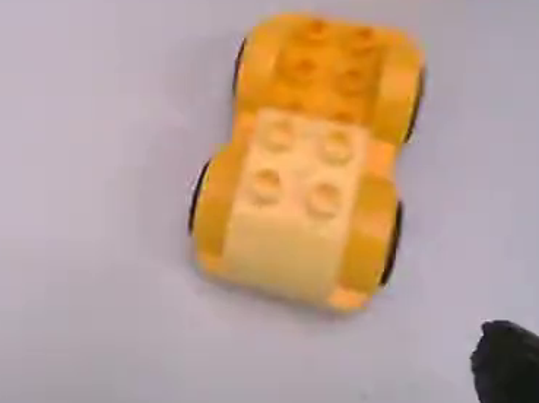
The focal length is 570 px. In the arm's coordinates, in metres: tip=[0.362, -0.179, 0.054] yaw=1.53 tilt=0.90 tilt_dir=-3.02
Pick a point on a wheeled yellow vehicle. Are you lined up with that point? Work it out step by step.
Wheeled yellow vehicle: at (297, 209)
Where the gripper would land if lowered straight down: (259, 379)
Error right in the picture ≈ 0.016 m
Error up in the picture ≈ 0.042 m
Picture right, in the arm's axes = (cos(yaw), sin(yaw)) = (cos(1.53), sin(1.53)) = (0.041, 0.999)
Picture up, in the arm's axes = (-sin(yaw), cos(yaw)) = (-0.999, 0.041)
Move = error right * picture right + error up * picture up = 0.016 * (0.041, 0.999) + 0.042 * (-0.999, 0.041) = (-0.041, 0.018) m
Goal = tip + move = (0.362, -0.179) + (-0.041, 0.018) = (0.321, -0.161) m
Distance to move = sqrt((-0.041)^2 + 0.018^2) = 0.045 m
Lined up (within 0.02 m)? 0.045 >= 0.02, so no
